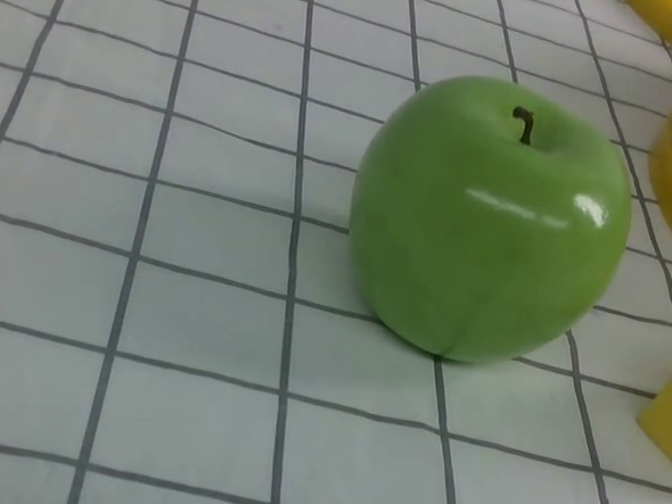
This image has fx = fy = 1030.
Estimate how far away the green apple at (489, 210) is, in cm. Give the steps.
True size ≈ 7.7 cm
Edges: (417, 344), (550, 101)
Apparent size = sqrt((550 - 417)^2 + (344 - 101)^2) = 277 px
Depth = focal length * true size / apparent size = 1030 * 7.7 / 277 = 28.6 cm
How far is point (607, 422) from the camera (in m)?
0.314
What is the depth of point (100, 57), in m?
0.365
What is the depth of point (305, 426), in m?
0.274
